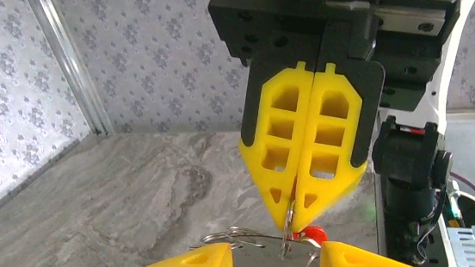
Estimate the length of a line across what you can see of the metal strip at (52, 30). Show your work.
Actual size: about 5.2 cm
Opposite edges: (45, 34), (65, 25)
Apparent size = sqrt((65 - 45)^2 + (34 - 25)^2) = 22 px
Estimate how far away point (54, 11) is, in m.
0.796
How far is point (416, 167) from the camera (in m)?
0.387
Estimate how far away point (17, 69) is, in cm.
74.0
